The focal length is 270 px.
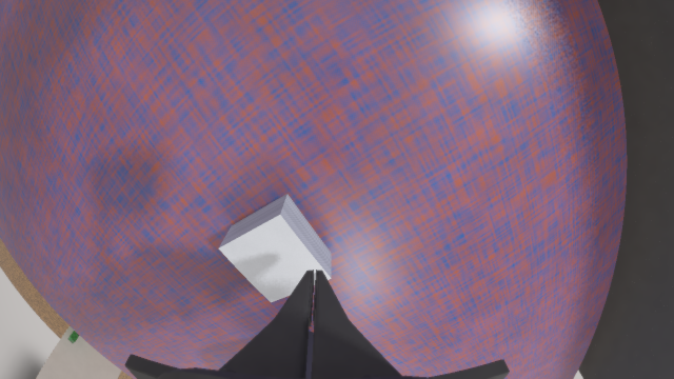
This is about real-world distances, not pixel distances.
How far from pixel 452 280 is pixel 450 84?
15.5 cm

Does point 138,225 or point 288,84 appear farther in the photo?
point 138,225

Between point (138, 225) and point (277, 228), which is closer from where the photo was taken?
point (277, 228)

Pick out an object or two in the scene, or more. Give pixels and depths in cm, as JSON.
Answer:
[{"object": "block", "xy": [276, 248], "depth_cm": 15.0}]

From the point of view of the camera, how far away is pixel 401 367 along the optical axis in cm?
26.1

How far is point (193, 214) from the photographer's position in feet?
0.56

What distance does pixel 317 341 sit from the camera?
0.08 metres

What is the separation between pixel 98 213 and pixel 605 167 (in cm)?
46.8

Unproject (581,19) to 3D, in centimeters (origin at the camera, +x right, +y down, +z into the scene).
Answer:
(18.6, -12.9, 11.0)

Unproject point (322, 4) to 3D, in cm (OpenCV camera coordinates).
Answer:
(-0.8, -9.9, 11.9)

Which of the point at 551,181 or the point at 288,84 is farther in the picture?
the point at 551,181

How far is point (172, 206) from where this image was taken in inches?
6.58

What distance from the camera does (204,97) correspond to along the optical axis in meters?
0.14

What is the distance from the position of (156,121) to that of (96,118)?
0.207 ft

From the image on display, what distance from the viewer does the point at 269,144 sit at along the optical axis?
0.497 ft

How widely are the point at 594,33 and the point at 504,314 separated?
0.942 ft

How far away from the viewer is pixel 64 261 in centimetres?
19.7

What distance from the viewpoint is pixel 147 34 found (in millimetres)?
118
